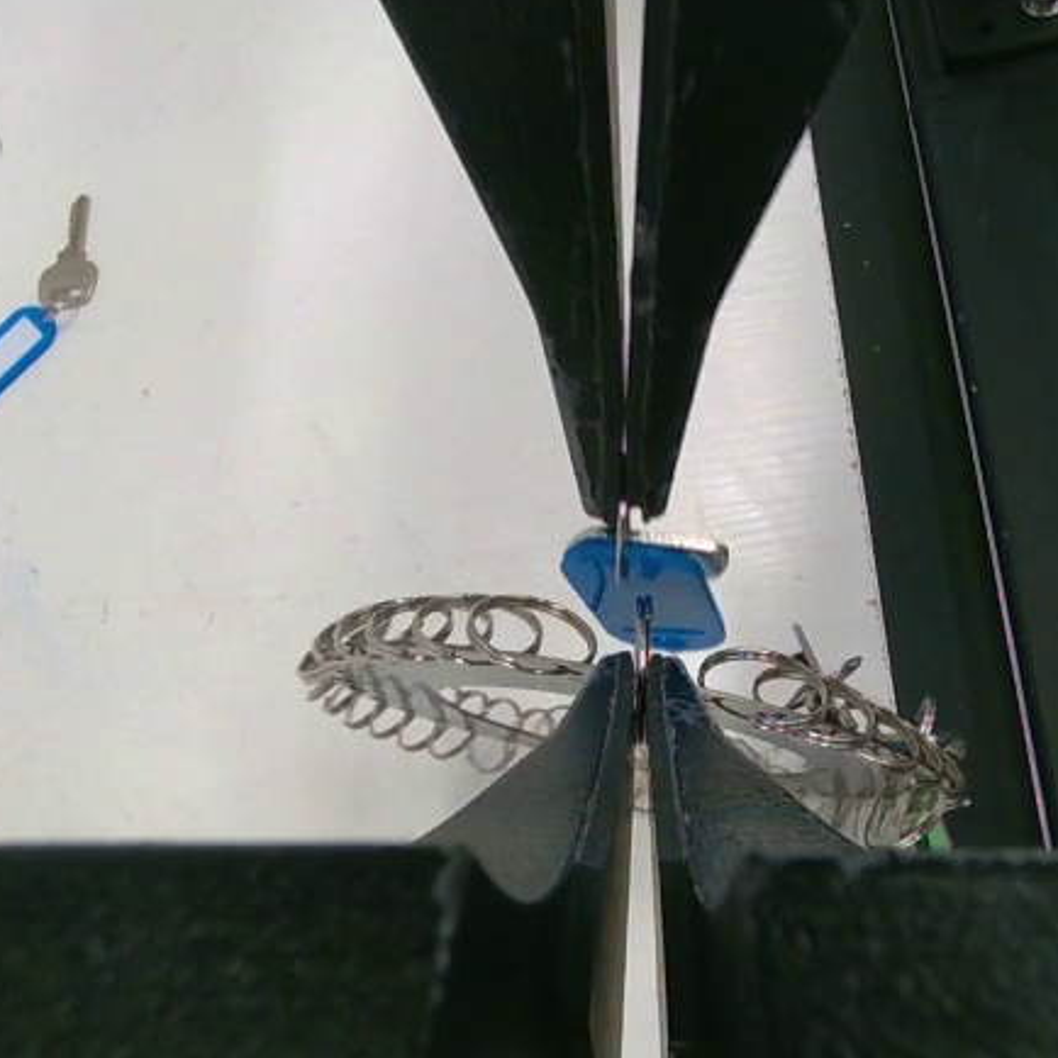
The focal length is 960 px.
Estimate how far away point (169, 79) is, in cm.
40.6
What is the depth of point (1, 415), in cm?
37.2
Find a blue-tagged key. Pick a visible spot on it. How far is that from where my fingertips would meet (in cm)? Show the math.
Where the fingertips would meet: at (640, 679), depth ≈ 14.9 cm
Blue-tagged key: at (664, 571), depth ≈ 14.8 cm
Ahead = object depth − fingertip depth = 14.8 − 14.9 = -0.1 cm
Right of the fingertips ≈ 0.4 cm
Down from the fingertips ≈ -1.7 cm
Straight-line distance = √(ahead² + right² + down²) = √((-0.1)² + 0.4² + (-1.7)²) = 1.7 cm
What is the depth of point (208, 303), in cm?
36.8
